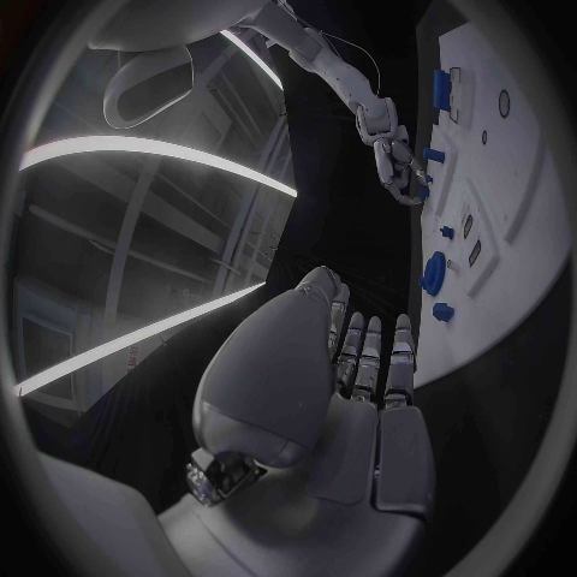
**Question:** Report the depth value at the point at (148, 212). Answer in a sentence.
**Answer:** The z-distance from the camera to the point at (148, 212) is 140 centimeters.

**Question:** Which has the larger distance to the camera, the point at (177, 220) or the point at (198, 235)? Answer in a sentence.
**Answer:** Depth comparison of the point at (177, 220) and the point at (198, 235): the farther is the point at (198, 235).

**Question:** Which of these two is further from the camera: the point at (189, 194), the point at (232, 138)? Answer in a sentence.
**Answer:** Of the point at (189, 194) and the point at (232, 138), the one farther from the camera is the point at (232, 138).

**Question:** Checking: how far is the point at (212, 207) from my camera right now? Answer in a sentence.
**Answer:** Looking through the camera, the point at (212, 207) is about 222 centimeters away.

**Question:** Distance of the point at (182, 293) from the lens? Tell me briefly.
**Answer:** The point at (182, 293) is at a depth of 220 centimeters.

